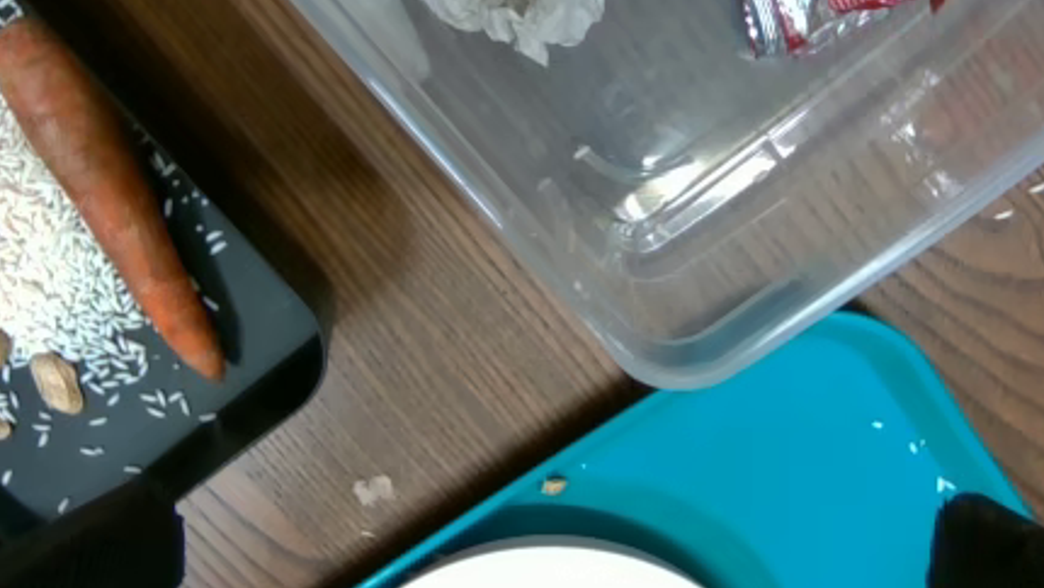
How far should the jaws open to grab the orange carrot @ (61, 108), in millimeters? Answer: roughly 22 mm
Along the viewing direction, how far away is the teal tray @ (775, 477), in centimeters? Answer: roughly 30.1 cm
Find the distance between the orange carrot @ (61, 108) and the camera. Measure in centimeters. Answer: roughly 23.2 cm
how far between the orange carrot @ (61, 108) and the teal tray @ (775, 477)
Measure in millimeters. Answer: roughly 273 mm
